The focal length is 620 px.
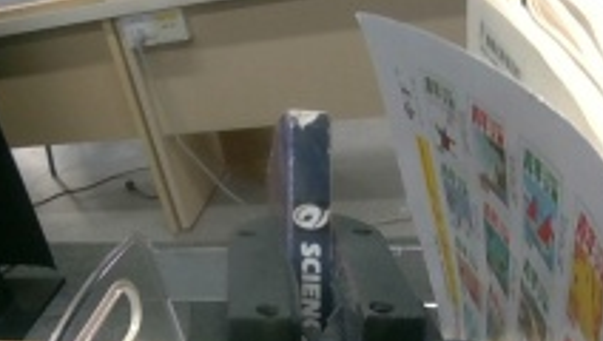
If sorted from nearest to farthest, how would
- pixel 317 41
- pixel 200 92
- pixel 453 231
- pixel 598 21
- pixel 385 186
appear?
pixel 598 21 < pixel 453 231 < pixel 317 41 < pixel 200 92 < pixel 385 186

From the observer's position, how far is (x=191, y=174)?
74.08 inches

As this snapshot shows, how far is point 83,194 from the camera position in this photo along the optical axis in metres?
2.240

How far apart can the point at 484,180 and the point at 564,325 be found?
6.0cm

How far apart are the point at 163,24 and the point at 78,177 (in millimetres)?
1043

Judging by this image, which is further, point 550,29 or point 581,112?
point 550,29

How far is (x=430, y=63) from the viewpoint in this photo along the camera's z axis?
217 millimetres

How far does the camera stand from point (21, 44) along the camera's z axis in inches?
65.25

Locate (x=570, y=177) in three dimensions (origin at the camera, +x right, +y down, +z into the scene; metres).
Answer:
(0.059, 0.002, 0.143)

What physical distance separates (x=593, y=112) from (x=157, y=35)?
4.971 feet

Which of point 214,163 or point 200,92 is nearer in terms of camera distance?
point 200,92

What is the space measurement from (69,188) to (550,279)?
2.325 meters

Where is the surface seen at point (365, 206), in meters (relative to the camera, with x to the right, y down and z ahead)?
(0.185, 0.108, 1.849)

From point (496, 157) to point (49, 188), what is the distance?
7.734 feet

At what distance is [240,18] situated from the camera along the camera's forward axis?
1.509m

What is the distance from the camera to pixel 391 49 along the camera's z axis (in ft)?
0.797

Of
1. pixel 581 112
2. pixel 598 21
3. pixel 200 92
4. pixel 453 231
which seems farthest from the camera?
pixel 200 92

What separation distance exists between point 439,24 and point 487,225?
1.286 meters

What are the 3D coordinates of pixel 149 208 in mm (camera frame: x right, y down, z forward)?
(-509, 128, 2027)

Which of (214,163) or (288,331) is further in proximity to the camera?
(214,163)

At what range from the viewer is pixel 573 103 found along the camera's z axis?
0.497 ft

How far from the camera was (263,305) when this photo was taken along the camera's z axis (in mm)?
79

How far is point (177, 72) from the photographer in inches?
63.81
